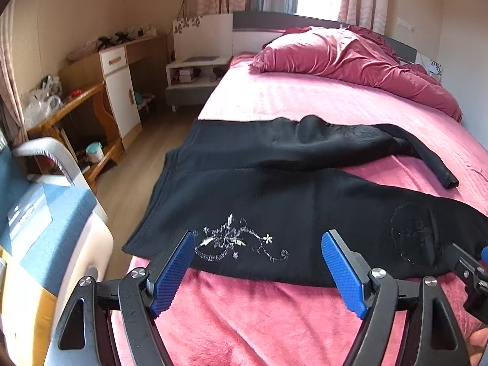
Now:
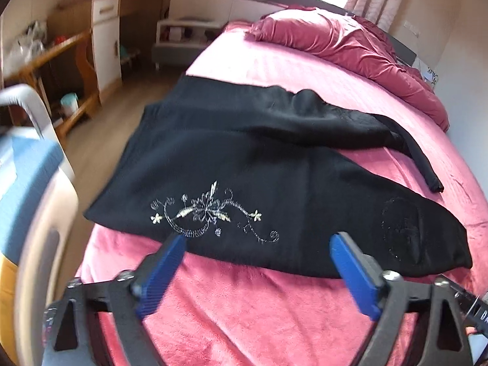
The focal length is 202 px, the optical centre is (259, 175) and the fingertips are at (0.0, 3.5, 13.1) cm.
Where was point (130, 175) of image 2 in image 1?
[158, 216]
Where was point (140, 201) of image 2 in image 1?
[169, 236]
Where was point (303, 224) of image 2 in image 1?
[311, 241]
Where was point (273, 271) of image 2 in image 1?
[286, 284]
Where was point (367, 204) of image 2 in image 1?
[374, 215]
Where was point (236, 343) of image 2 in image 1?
[253, 347]
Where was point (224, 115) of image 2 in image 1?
[235, 154]
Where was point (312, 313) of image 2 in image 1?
[324, 319]
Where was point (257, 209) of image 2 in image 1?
[268, 233]
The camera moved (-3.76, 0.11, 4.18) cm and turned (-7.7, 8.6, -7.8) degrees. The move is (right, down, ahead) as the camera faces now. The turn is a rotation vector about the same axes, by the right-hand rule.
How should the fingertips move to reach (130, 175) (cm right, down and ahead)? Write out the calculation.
Same point in image 1: (158, 216)
Lens distortion: too large to triangulate
Depth ≈ 25.2 cm
Right of the camera ≈ -18.9 cm
Down from the camera ≈ 0.0 cm
Offset = (right, down, depth) - fingertips = (-18.9, 0.0, 25.2) - (0.0, 3.5, 13.1) = (-18.9, -3.5, 12.1) cm
Between the fingers? no
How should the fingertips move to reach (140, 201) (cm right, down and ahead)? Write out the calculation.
Same point in image 1: (169, 236)
Lens distortion: too large to triangulate
Depth ≈ 22.7 cm
Right of the camera ≈ -15.4 cm
Down from the camera ≈ 3.4 cm
Offset = (right, down, depth) - fingertips = (-15.4, 3.4, 22.7) - (0.0, 3.5, 13.1) = (-15.4, -0.1, 9.6) cm
Between the fingers? no
